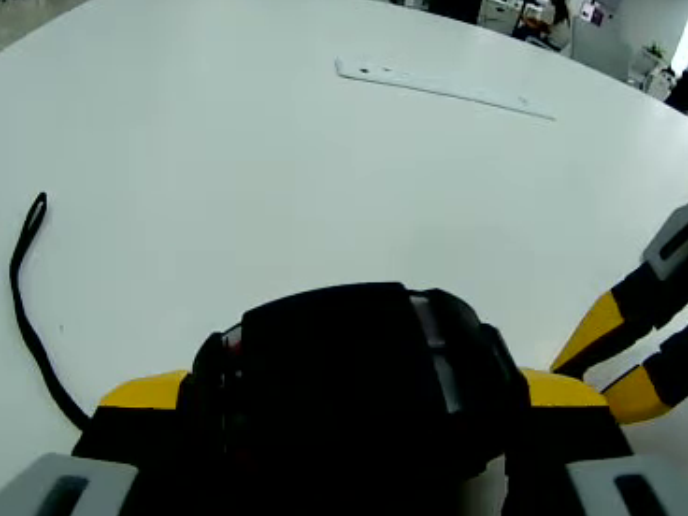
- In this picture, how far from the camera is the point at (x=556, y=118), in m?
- about 0.461 m
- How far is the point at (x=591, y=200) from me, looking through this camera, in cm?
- about 31.2 cm
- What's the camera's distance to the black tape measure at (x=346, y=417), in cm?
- about 6.9 cm
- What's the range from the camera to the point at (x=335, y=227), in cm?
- about 22.0 cm
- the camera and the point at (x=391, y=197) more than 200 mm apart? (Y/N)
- Y
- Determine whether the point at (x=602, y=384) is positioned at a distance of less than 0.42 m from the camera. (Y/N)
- Y
